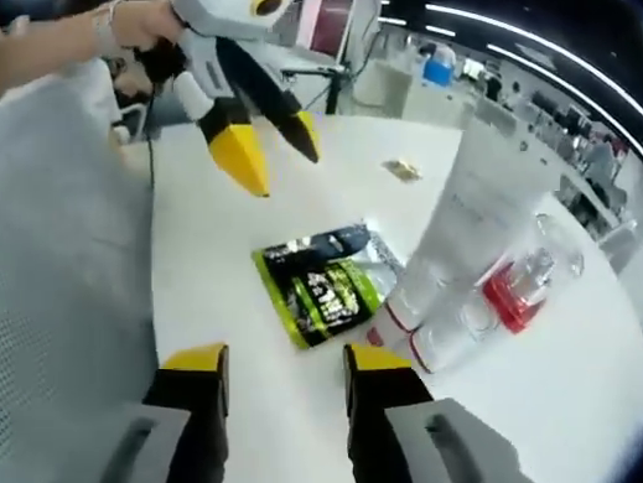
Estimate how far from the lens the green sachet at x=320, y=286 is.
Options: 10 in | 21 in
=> 10 in
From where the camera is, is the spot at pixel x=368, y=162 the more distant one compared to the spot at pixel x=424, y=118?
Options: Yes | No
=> No
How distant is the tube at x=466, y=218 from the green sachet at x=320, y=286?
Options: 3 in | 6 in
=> 6 in
